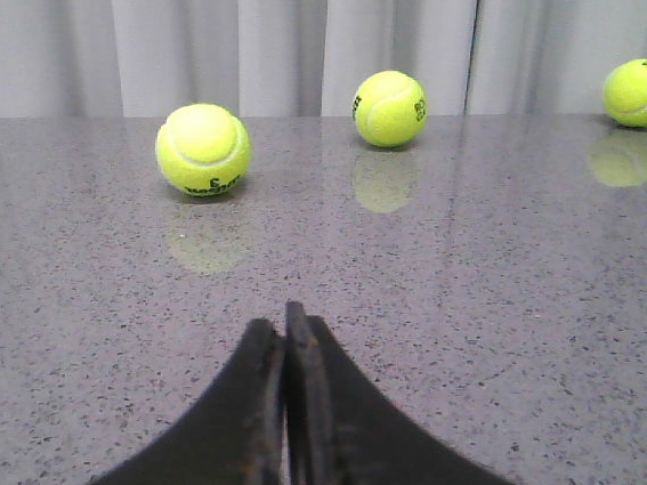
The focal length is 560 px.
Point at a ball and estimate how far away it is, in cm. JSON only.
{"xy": [202, 144], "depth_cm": 38.3}
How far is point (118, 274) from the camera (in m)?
0.32
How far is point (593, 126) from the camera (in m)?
0.57
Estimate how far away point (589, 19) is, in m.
0.61
